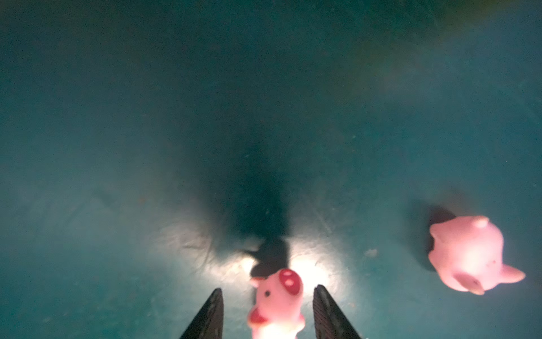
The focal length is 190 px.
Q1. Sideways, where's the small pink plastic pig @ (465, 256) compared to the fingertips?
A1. right 11.3 centimeters

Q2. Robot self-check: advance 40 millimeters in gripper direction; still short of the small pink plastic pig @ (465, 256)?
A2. no

